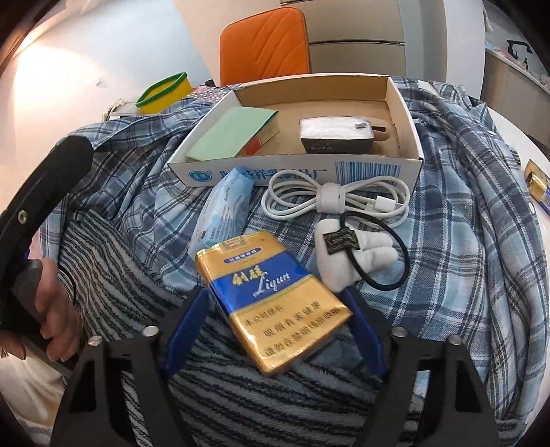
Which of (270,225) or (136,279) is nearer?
(136,279)

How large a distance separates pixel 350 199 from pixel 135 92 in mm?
2995

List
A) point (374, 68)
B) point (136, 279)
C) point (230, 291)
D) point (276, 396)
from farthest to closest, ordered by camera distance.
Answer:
point (374, 68)
point (136, 279)
point (230, 291)
point (276, 396)

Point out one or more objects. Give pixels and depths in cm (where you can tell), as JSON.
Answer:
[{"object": "striped fleece", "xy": [220, 389]}, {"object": "plaid shirt", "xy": [464, 193]}, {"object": "white-topped packet", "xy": [335, 134], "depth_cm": 11.9}]

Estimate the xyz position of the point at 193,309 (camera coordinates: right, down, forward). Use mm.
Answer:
(-38, 35, 87)

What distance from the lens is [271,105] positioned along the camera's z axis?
0.287 meters

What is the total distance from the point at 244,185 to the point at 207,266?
8.0 centimetres

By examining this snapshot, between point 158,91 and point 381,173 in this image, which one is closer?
point 381,173

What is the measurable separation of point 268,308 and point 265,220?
3.65 inches

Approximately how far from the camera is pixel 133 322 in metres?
0.108

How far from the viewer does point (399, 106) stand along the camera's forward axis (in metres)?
0.162

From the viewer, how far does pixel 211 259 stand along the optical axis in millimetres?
120

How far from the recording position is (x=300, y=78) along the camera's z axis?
0.240 meters

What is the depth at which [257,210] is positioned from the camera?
18.2cm

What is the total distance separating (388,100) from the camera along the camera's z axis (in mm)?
207

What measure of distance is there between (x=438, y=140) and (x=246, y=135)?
21.1 cm

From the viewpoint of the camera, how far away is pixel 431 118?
172 mm

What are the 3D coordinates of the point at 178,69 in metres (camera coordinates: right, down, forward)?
(-1.377, -2.319, 2.111)
